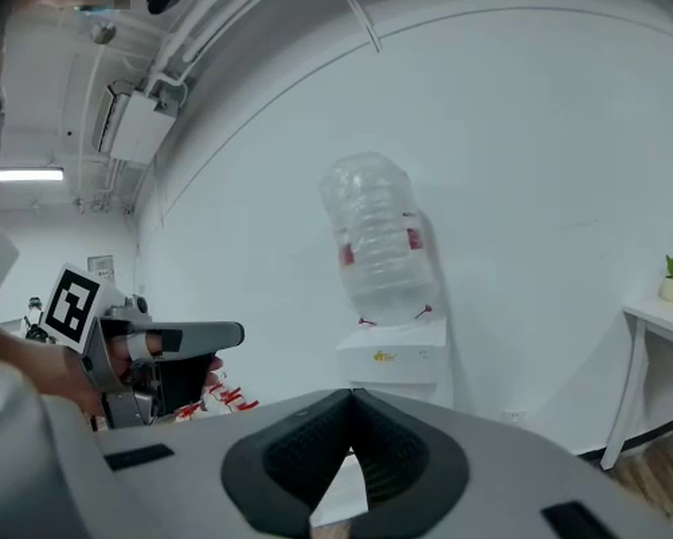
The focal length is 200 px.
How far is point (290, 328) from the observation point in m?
1.026

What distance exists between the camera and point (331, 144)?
0.860m

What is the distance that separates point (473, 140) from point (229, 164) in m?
1.427

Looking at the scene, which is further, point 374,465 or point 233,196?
point 233,196

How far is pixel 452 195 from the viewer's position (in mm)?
626

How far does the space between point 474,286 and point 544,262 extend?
0.257m

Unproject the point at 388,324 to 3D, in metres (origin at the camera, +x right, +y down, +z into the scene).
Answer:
(0.148, 0.156, 0.547)

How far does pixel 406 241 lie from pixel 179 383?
1.696 ft

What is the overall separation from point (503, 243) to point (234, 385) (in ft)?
6.242

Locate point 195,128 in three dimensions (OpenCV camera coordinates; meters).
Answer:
(-1.386, -1.391, 1.599)

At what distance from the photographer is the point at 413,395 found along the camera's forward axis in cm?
46.4

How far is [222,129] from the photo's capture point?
1.331 meters

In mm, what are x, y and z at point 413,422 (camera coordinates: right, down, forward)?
(29, 58, 62)

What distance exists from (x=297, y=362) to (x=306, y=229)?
689 mm

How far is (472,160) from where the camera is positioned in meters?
0.581

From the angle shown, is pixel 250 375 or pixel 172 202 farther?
pixel 172 202

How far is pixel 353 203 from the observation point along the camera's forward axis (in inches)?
20.52

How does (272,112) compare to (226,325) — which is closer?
(226,325)

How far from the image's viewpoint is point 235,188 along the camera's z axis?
1227 mm

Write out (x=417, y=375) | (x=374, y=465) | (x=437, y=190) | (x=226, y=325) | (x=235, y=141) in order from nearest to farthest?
(x=374, y=465) → (x=226, y=325) → (x=417, y=375) → (x=437, y=190) → (x=235, y=141)

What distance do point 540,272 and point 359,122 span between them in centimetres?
90.7

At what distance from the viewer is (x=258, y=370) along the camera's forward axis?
1.205 metres

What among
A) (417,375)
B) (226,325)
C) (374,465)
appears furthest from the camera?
(417,375)
